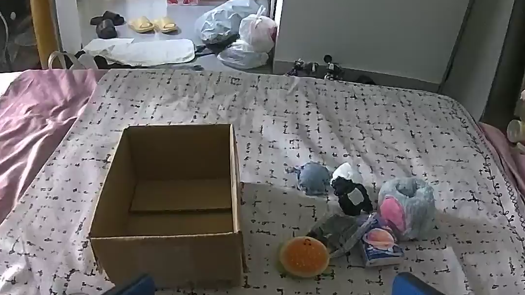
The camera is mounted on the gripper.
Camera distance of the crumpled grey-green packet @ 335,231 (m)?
approx. 0.437m

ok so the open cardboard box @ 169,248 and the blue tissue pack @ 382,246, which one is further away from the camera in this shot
the blue tissue pack

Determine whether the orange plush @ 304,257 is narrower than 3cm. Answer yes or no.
no

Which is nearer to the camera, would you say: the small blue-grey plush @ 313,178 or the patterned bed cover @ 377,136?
the small blue-grey plush

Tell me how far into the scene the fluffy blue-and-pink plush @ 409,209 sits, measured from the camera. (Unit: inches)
approx. 18.1in

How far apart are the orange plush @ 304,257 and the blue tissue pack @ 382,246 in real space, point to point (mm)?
approx. 102mm

